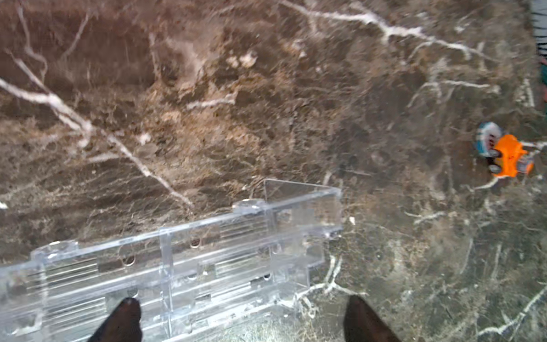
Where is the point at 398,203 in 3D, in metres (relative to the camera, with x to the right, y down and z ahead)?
(0.130, 0.030, 0.349)

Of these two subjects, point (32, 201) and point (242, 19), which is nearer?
point (32, 201)

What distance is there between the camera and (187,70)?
24.0cm

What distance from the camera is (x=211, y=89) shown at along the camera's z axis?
0.25m

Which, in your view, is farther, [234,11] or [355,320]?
[234,11]

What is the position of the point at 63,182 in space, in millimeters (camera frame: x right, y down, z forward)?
(-148, 7, 203)

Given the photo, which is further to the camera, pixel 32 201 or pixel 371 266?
pixel 371 266

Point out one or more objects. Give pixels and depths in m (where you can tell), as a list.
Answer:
- small orange toy [506,152]: 0.391 m
- clear acrylic tiered rack [112,285]

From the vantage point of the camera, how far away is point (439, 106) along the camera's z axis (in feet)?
1.24

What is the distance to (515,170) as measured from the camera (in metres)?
0.41

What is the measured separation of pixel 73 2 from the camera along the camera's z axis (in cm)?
20.0

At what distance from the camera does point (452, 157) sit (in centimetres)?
38.7

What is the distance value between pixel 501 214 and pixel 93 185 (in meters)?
0.47

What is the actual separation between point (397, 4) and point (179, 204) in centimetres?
30.8

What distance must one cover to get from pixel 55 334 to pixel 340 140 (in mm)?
272

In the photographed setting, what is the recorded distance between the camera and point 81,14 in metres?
0.20

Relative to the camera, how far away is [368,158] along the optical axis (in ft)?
1.08

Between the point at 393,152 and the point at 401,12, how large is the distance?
14.8 centimetres
